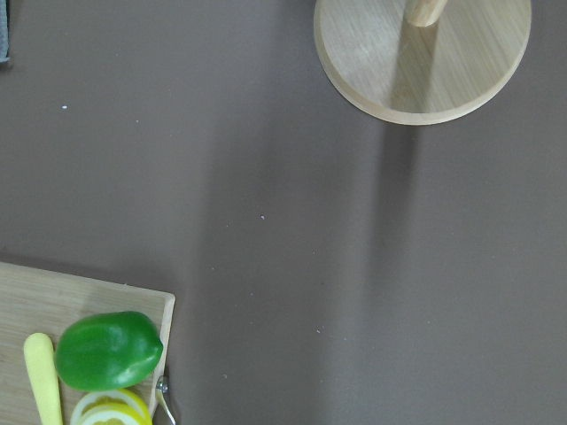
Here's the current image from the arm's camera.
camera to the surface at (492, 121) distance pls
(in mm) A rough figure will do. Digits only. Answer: 290
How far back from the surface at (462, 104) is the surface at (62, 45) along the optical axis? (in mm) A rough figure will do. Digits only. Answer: 46
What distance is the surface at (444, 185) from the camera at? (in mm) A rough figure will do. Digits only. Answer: 292
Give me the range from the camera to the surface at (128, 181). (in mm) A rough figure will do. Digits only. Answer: 318
